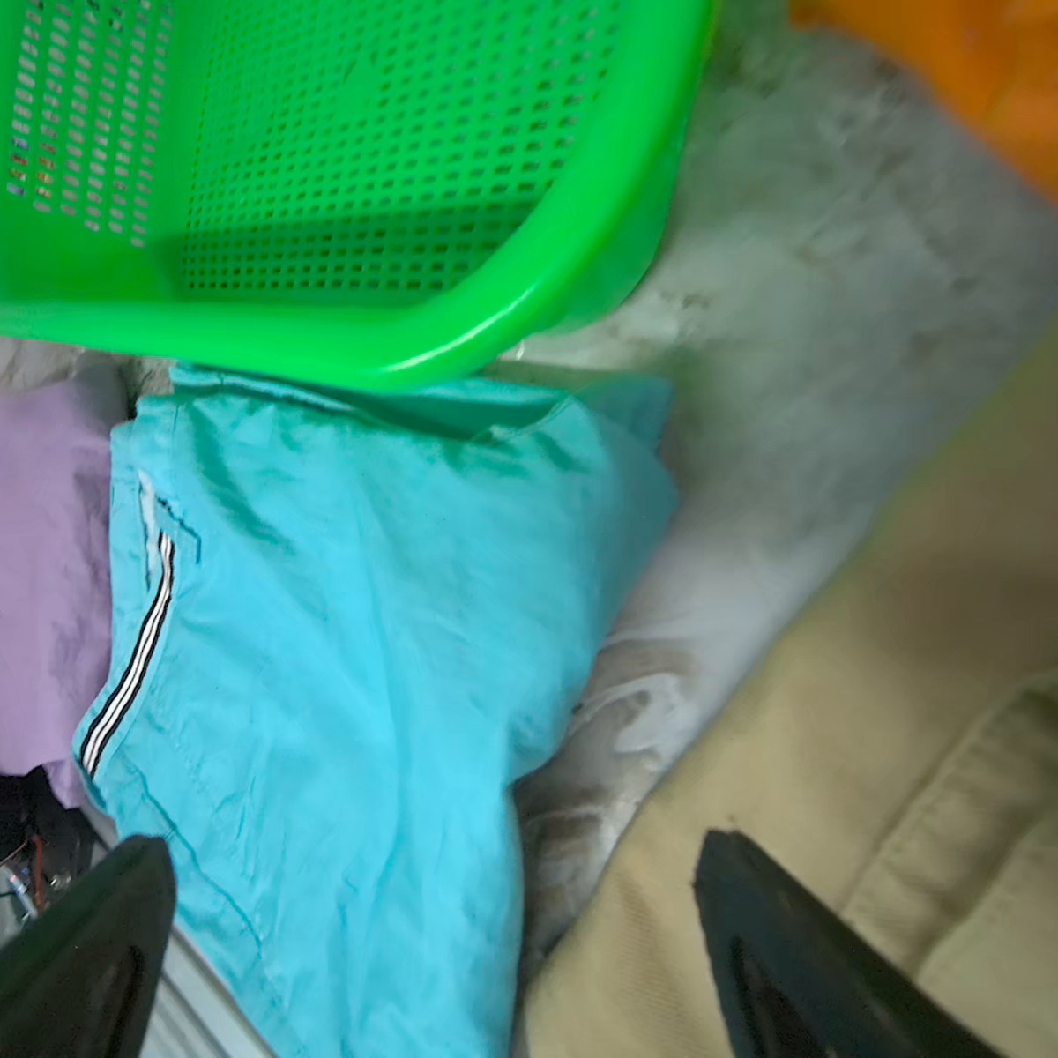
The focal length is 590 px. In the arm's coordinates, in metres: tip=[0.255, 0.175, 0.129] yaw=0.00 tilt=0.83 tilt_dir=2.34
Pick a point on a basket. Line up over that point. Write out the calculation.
Basket: at (337, 192)
Going straight down, the gripper lands at: (667, 729)
Offset right in the image ≈ -0.135 m
Offset up in the image ≈ 0.209 m
Image right, in the arm's axes = (cos(yaw), sin(yaw)) = (cos(0.00), sin(0.00)) = (1.000, 0.000)
Image up, in the arm's axes = (-sin(yaw), cos(yaw)) = (0.000, 1.000)
Move = offset right × image right + offset up × image up = -0.135 × (1.000, 0.000) + 0.209 × (0.000, 1.000) = (-0.135, 0.209) m
Goal = tip + move = (0.255, 0.175) + (-0.135, 0.209) = (0.120, 0.384) m
Distance to move = √((-0.135)² + 0.209²) = 0.249 m
Lined up to begin with (within 0.02 m)? 0.249 ≥ 0.02, so no
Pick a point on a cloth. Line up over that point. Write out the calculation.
Cloth: at (19, 465)
Going straight down, the gripper lands at: (667, 729)
Offset right in the image ≈ -0.420 m
Offset up in the image ≈ 0.119 m
Image right, in the arm's axes = (cos(yaw), sin(yaw)) = (cos(0.00), sin(0.00)) = (1.000, 0.000)
Image up, in the arm's axes = (-sin(yaw), cos(yaw)) = (0.000, 1.000)
Move = offset right × image right + offset up × image up = -0.420 × (1.000, 0.000) + 0.119 × (0.000, 1.000) = (-0.420, 0.119) m
Goal = tip + move = (0.255, 0.175) + (-0.420, 0.119) = (-0.165, 0.294) m
Distance to move = √((-0.420)² + 0.119²) = 0.437 m
Lined up to begin with (within 0.02 m)? 0.437 ≥ 0.02, so no
